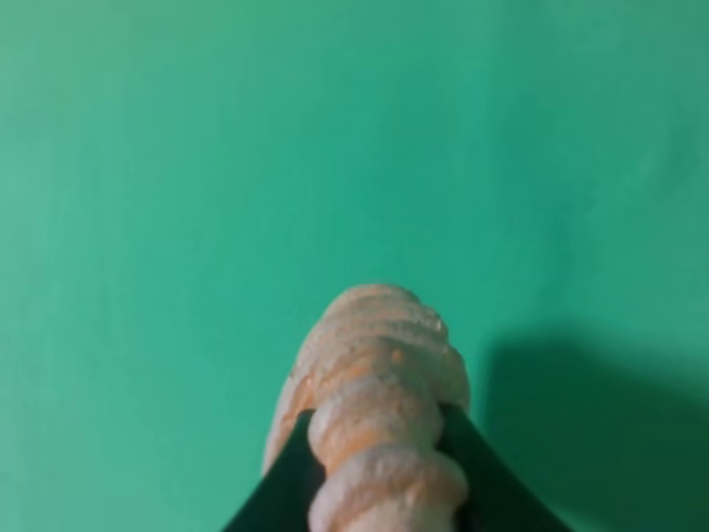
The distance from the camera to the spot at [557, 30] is 210 millimeters.
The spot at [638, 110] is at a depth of 195 millimeters.
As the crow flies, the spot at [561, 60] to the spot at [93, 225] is 223 millimeters.
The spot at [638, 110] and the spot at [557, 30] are 37 millimeters apart.
